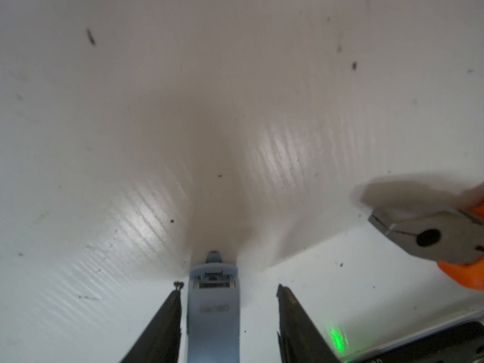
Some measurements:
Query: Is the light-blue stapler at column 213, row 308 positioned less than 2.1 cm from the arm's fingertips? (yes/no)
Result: Yes
